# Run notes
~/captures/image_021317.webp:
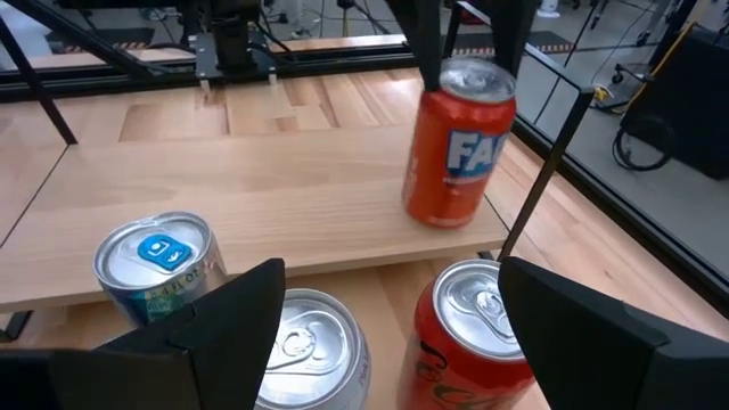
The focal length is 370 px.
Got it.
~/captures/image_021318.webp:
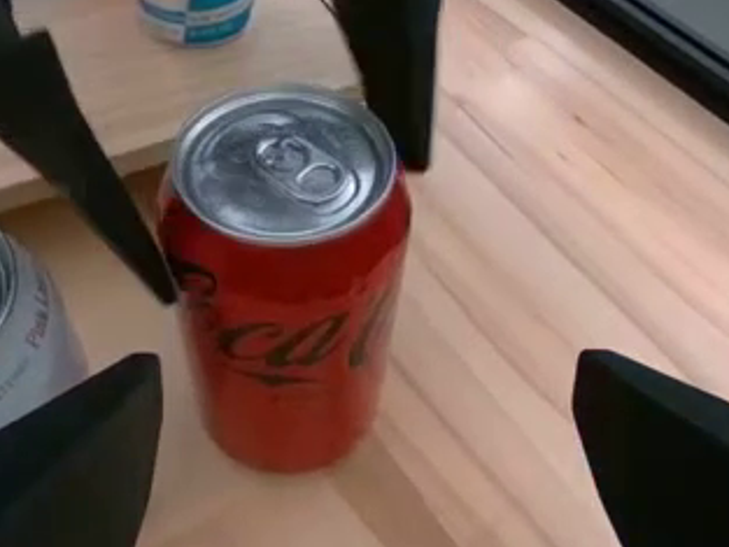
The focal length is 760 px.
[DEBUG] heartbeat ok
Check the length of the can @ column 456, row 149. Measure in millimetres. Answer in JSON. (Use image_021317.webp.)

{"answer_mm": 131}

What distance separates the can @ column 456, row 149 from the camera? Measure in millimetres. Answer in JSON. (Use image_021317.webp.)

{"answer_mm": 248}

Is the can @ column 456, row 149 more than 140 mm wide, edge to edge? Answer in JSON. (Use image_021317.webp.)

{"answer": false}

